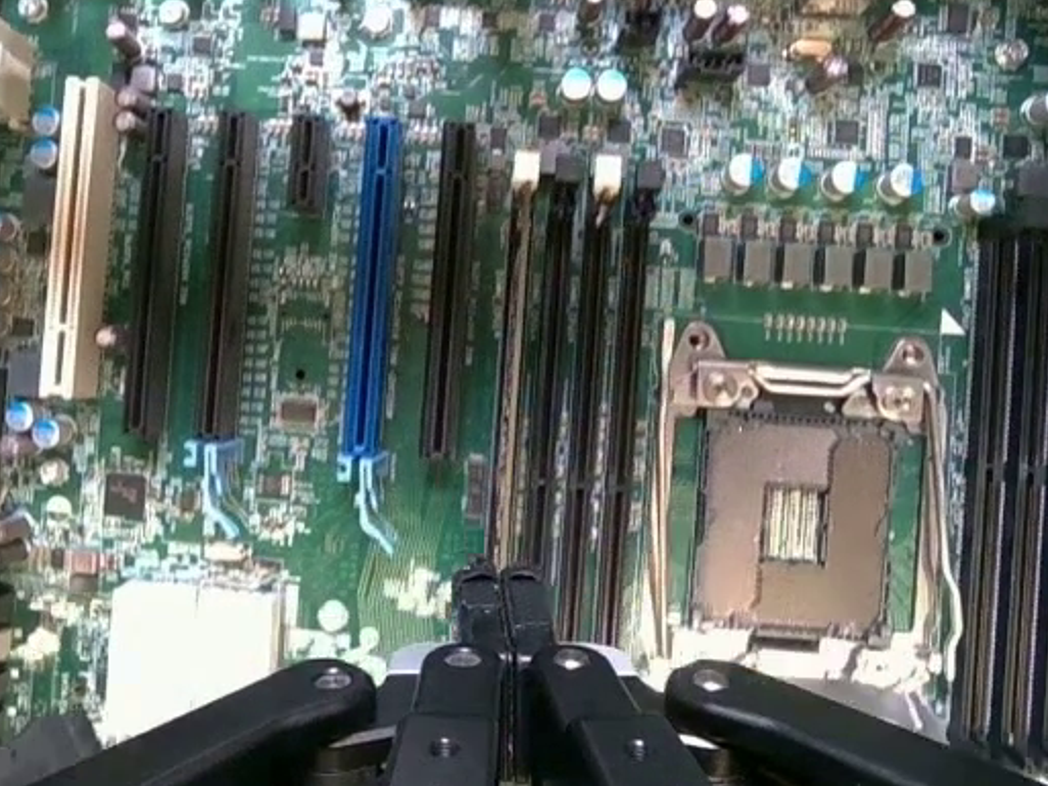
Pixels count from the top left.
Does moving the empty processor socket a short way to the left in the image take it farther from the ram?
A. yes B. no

B

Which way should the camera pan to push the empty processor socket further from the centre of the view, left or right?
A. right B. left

B

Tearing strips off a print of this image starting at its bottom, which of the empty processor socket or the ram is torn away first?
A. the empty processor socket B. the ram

A

